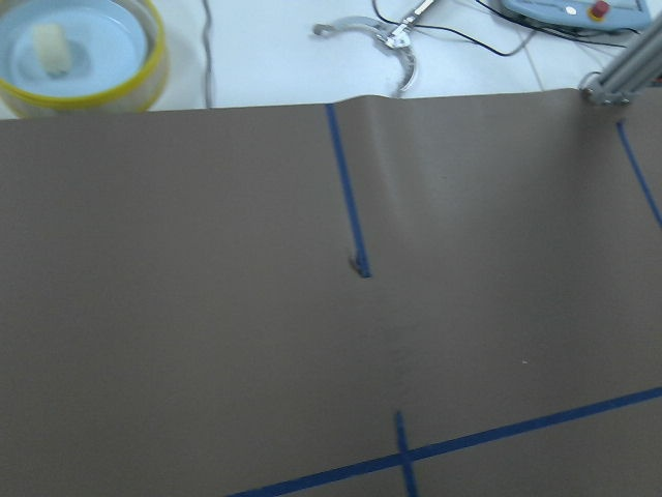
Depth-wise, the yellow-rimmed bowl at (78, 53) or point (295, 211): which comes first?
point (295, 211)
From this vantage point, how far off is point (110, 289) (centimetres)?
44.7 centimeters
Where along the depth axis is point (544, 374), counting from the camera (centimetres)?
49.9 centimeters
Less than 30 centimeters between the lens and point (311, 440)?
no
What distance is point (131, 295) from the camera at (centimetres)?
44.8 centimeters
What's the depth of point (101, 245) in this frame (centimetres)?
46.1 centimeters
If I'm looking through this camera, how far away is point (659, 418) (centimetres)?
50.6 centimeters
